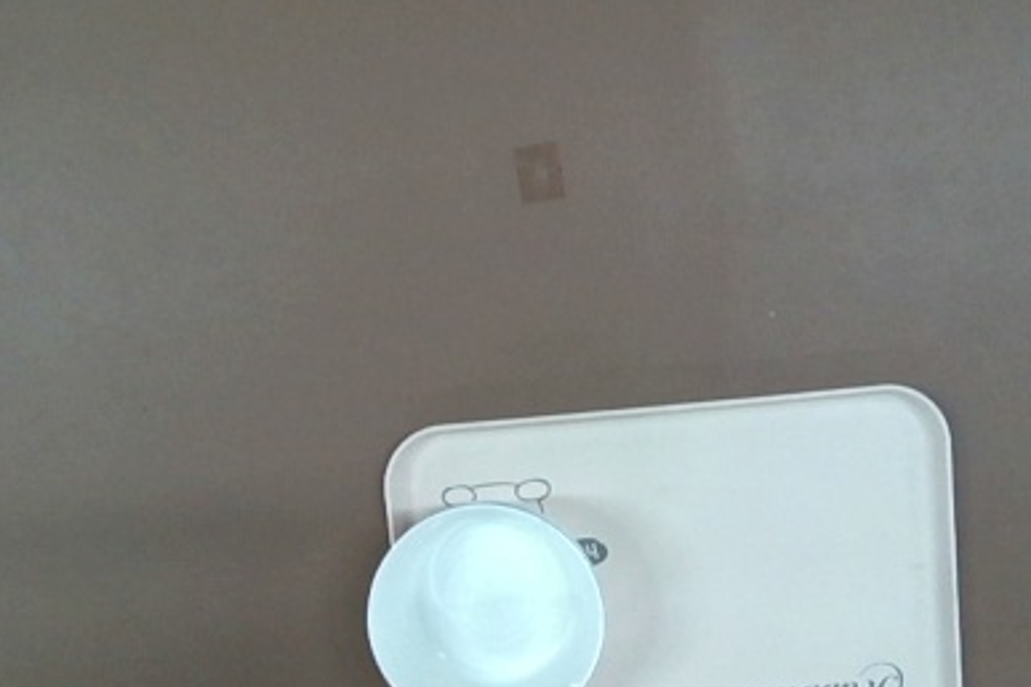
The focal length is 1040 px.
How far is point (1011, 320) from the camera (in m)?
0.55
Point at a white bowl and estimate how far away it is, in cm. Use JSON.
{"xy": [483, 600], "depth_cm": 56.1}
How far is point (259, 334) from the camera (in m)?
0.56
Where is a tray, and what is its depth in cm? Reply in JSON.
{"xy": [768, 536], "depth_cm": 56.7}
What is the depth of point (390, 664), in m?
0.53
